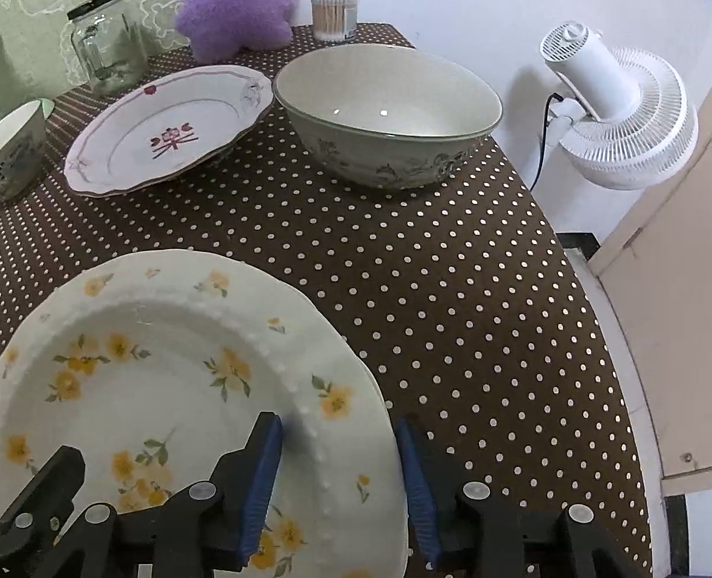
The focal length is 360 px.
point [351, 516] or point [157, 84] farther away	point [157, 84]
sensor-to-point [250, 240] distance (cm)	19.6
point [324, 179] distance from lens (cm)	22.5
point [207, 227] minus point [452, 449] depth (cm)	5.8
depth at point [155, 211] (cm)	20.9
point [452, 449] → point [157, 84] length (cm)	36.5
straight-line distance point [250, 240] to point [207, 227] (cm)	3.1
